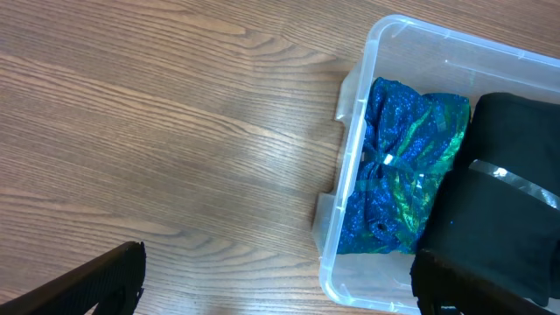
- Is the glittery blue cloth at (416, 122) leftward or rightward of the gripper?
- Right.
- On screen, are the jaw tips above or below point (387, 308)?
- Above.
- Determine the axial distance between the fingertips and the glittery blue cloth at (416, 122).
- 0.24 m.
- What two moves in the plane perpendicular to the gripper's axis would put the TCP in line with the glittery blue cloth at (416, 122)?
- 0.16 m right, 0.04 m down.
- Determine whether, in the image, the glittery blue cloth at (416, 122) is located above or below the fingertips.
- Above.
